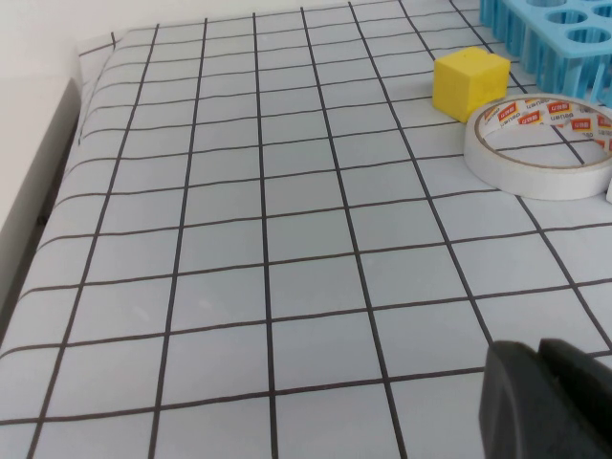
More than 46 centimeters between the camera and the tape roll at pixel (536, 172)? No.
Compare the depth of the yellow cube at pixel (468, 81) and pixel (98, 90); which is closer to the camera? The yellow cube at pixel (468, 81).
how far away is pixel (498, 270) from the camera in this shot
In cm, please. About 29.9 centimeters.
Do you think pixel (529, 26) or pixel (273, 241) is closer to the camera? Pixel (273, 241).
How far back from the lens is pixel (61, 373) (cm)? About 26.9 centimeters.
Estimate depth: pixel (133, 338). In cm, please. About 28.2 centimeters.
Tell me how far into the scene pixel (419, 185) sits, measured from the camera. In cm, please. About 36.2 centimeters.
